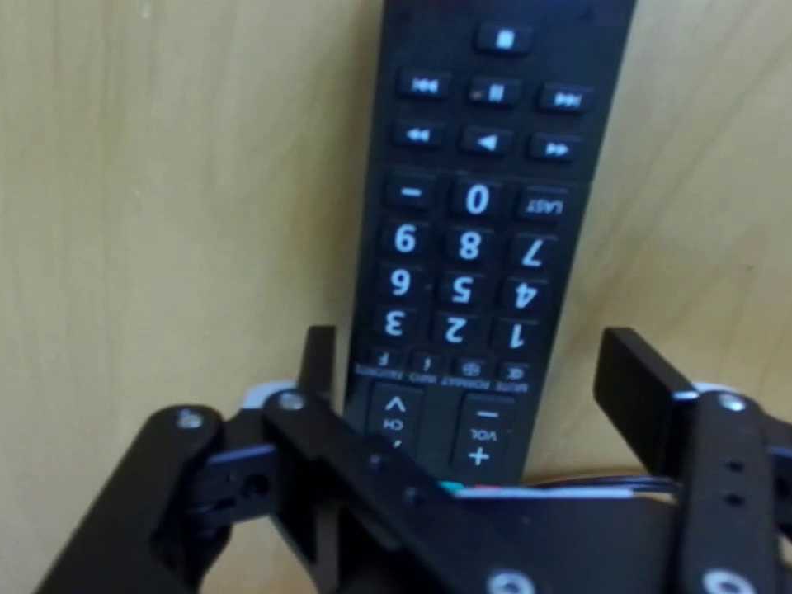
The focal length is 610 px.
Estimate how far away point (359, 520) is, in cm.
8.8
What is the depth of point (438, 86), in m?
0.125
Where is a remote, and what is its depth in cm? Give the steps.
Position in the image: (472, 223)
Edge pixels: (362, 222), (576, 244)
Size in pixels = √((576 - 362)² + (244 - 222)²) = 215 px
True size ≈ 4.9 cm
Distance = focal length × true size / size in pixels = 610 × 4.9 / 215 = 13.9 cm
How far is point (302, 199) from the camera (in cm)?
16.3
